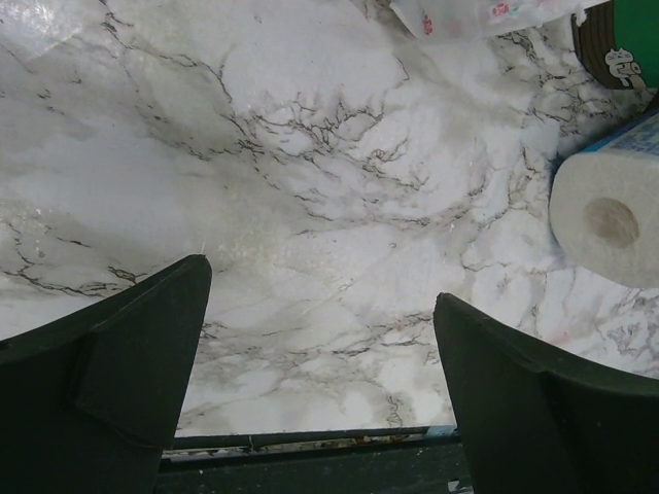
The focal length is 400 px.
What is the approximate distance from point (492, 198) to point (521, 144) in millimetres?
44

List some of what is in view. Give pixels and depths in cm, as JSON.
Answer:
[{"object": "blue roll", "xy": [608, 216], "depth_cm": 28.9}]

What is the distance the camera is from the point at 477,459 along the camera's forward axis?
10.6 cm

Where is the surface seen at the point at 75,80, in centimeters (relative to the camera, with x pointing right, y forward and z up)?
(-11.0, 17.1, 7.3)

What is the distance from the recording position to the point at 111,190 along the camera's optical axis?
190 mm

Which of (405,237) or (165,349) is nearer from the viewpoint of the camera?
(165,349)

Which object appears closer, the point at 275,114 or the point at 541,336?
the point at 275,114

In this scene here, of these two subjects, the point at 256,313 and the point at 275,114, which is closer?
the point at 275,114

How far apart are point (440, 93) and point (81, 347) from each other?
0.788 feet

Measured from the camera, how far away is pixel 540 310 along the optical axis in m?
0.38

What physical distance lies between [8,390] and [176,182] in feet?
0.51

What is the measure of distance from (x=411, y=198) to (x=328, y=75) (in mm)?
95

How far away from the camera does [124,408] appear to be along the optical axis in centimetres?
9.1

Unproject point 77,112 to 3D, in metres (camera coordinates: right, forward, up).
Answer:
(-0.111, 0.174, 0.061)

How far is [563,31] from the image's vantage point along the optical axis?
11.05 inches

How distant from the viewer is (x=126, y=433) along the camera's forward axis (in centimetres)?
9.2

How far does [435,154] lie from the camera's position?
10.45 inches

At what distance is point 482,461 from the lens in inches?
4.06
